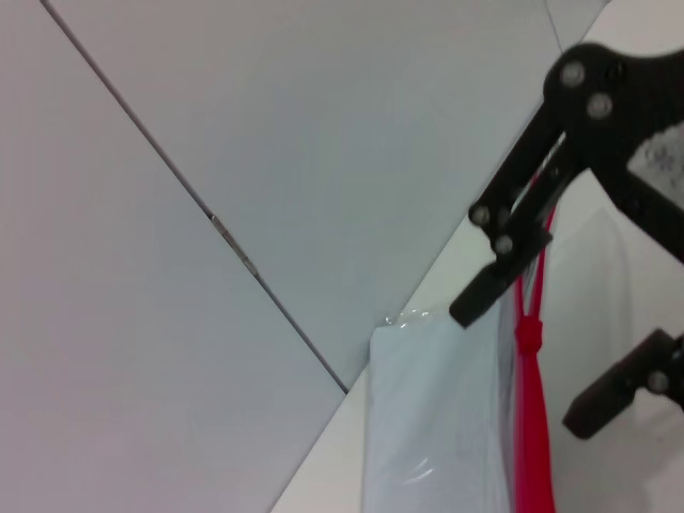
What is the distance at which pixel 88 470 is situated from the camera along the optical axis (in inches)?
13.43

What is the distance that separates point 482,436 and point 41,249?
26.2 centimetres

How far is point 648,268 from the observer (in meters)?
0.416

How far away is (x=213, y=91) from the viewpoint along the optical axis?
37.7 centimetres

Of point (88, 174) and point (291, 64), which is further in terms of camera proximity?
point (291, 64)

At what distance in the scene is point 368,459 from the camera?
41.8cm

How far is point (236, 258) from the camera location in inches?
15.63

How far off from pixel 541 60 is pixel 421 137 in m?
0.208

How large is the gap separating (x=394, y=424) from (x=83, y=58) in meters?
0.283

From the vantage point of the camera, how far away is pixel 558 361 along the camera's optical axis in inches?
15.65

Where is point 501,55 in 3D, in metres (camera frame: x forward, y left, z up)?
(0.589, -0.150, 0.184)

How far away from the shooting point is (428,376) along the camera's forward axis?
44.4cm

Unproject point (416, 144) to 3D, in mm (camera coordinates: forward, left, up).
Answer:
(512, -64, 90)

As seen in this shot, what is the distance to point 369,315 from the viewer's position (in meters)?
0.487

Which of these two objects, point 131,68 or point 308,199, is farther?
point 308,199

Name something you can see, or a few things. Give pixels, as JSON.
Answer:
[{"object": "zipper", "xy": [529, 428]}]

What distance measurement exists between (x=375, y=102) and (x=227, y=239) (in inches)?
6.41

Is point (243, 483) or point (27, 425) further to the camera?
point (243, 483)
